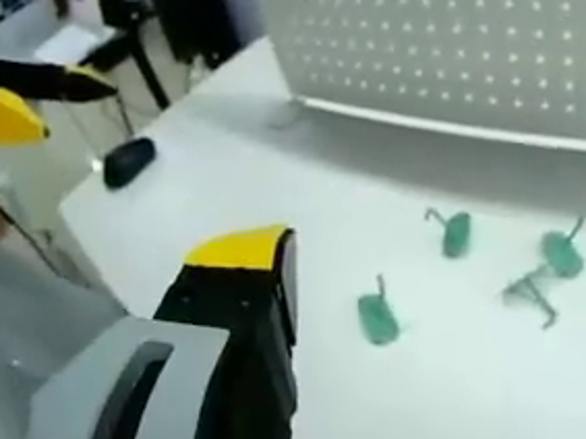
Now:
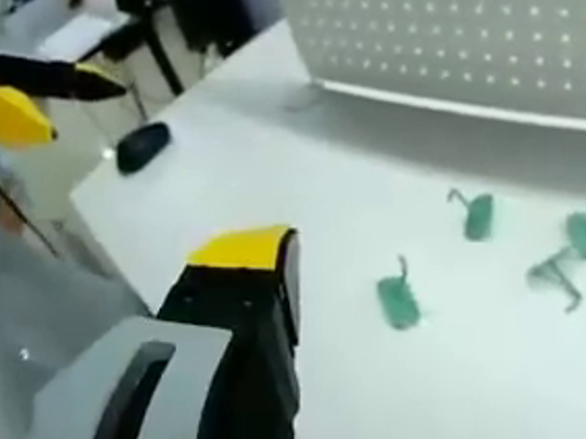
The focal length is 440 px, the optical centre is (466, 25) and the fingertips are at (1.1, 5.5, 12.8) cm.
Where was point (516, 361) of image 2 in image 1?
[494, 375]
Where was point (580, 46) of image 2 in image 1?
[556, 66]
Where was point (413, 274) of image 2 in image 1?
[391, 292]
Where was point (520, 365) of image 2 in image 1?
[498, 379]
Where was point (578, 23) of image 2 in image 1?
[553, 44]
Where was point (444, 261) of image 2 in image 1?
[422, 279]
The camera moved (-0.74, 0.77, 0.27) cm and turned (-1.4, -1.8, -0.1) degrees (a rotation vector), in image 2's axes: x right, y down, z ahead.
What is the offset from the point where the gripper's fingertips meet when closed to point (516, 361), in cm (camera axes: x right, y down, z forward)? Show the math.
In image 1: (494, 375)
Lens distortion: too large to triangulate
Depth ≈ 22.4 cm
Right of the camera ≈ 3.3 cm
Down from the camera ≈ 21.9 cm
From the fingertips = (right, down, depth) - fingertips = (3.3, 21.9, 22.4) - (1.1, 5.5, 12.8) = (2.2, 16.4, 9.6) cm
Would closing now pinch that exact spot? no
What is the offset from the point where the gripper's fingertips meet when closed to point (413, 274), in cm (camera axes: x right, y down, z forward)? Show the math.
In image 1: (391, 292)
Lens distortion: too large to triangulate
Depth ≈ 30.0 cm
Right of the camera ≈ -4.1 cm
Down from the camera ≈ 19.3 cm
From the fingertips = (right, down, depth) - fingertips = (-4.1, 19.3, 30.0) - (1.1, 5.5, 12.8) = (-5.2, 13.8, 17.2) cm
Would closing now pinch that exact spot? no
